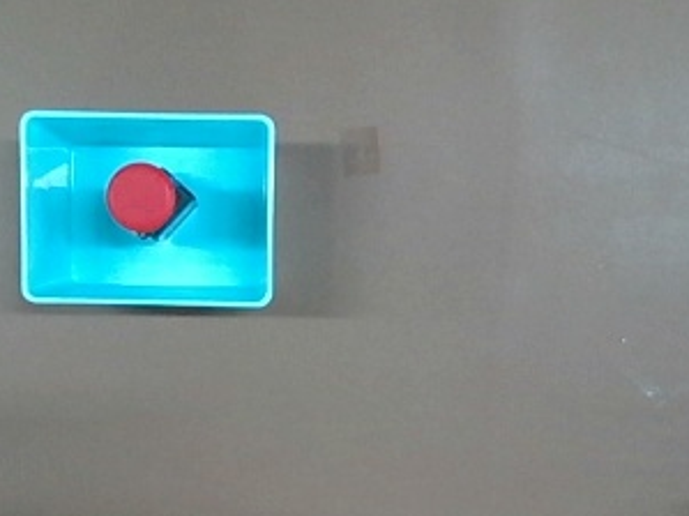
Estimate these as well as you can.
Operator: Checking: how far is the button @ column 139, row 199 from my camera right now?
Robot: 496 millimetres.
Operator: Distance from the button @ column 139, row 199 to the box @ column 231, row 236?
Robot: 91 millimetres.
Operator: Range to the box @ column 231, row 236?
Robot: 575 millimetres.
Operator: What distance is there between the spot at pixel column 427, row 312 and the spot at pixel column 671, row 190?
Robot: 174 millimetres.
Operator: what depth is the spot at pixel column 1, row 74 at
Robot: 574 millimetres.
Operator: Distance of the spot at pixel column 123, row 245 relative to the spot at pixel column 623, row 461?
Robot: 355 millimetres.
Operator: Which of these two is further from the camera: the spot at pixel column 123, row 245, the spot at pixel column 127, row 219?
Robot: The spot at pixel column 123, row 245.
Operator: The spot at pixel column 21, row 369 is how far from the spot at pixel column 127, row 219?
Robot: 151 millimetres.
